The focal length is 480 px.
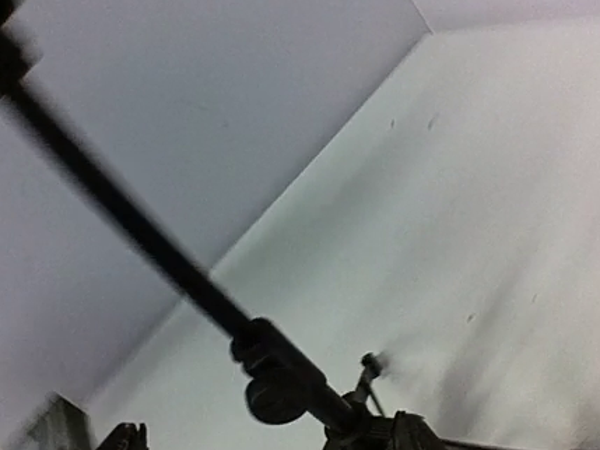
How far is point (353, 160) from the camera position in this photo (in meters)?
0.56

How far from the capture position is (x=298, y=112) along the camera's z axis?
614mm

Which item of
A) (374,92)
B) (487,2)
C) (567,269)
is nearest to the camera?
(567,269)

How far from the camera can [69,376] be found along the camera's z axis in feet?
1.79

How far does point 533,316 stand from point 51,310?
505 mm

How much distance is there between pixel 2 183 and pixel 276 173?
338 millimetres

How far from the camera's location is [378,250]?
424 millimetres

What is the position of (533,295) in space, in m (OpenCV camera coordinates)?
(0.160, 0.049, 0.301)

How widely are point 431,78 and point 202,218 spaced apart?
0.35 m

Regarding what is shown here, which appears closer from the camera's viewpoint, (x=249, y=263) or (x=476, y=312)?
(x=476, y=312)

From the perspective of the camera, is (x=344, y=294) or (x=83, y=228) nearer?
(x=344, y=294)

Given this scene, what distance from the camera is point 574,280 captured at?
0.29m

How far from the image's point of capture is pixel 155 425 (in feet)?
1.32

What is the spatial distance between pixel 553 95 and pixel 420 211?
196mm

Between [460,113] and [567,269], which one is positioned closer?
[567,269]

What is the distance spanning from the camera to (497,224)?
367 mm

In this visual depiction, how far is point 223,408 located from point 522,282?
0.26 metres

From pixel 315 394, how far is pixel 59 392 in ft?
1.65

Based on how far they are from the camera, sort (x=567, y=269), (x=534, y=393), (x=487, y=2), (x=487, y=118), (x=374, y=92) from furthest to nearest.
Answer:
(x=374, y=92) > (x=487, y=2) > (x=487, y=118) > (x=567, y=269) > (x=534, y=393)

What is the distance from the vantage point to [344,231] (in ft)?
1.55

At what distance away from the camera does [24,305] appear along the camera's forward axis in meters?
0.50

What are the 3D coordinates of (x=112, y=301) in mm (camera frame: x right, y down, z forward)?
(-227, 95, 551)

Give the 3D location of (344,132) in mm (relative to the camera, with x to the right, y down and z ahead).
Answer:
(60, -123, 628)
